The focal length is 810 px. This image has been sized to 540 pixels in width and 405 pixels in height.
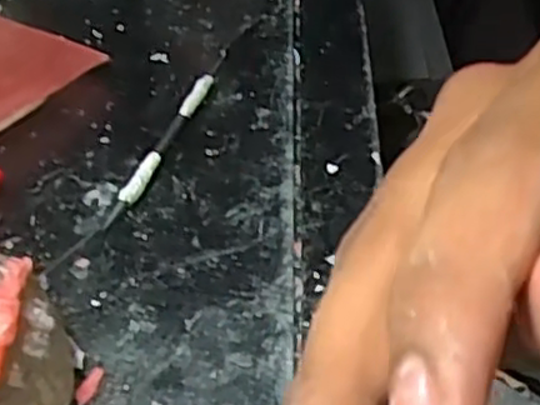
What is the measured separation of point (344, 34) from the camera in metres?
0.397

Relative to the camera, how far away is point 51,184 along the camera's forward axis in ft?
1.117

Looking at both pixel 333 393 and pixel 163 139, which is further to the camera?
pixel 163 139

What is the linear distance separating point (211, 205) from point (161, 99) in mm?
77

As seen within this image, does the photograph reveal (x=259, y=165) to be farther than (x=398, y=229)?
Yes

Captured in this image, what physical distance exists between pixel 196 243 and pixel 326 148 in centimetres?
7.1

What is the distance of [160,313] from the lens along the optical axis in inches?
11.25

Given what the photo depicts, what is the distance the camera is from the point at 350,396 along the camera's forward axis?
0.132 meters

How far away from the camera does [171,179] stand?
1.090ft

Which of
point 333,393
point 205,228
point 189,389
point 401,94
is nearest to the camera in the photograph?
point 333,393

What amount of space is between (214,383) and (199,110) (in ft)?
0.466

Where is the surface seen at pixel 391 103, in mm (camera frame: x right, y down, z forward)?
(73, -60, 485)

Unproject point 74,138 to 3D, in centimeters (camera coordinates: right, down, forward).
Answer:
(-8.8, -2.9, 36.3)

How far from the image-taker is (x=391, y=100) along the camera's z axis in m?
0.488

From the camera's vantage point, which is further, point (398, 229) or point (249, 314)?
point (249, 314)

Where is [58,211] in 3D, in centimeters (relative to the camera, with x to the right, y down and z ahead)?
(-8.6, 0.4, 32.8)

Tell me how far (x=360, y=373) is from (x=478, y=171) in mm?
38

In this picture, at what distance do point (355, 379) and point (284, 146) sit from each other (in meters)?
0.213

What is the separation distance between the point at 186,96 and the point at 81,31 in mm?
97

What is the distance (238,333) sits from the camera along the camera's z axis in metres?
0.275

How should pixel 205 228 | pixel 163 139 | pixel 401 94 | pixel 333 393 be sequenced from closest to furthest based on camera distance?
pixel 333 393, pixel 205 228, pixel 163 139, pixel 401 94

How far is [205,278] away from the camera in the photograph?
29.4 centimetres

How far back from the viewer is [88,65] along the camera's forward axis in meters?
0.376
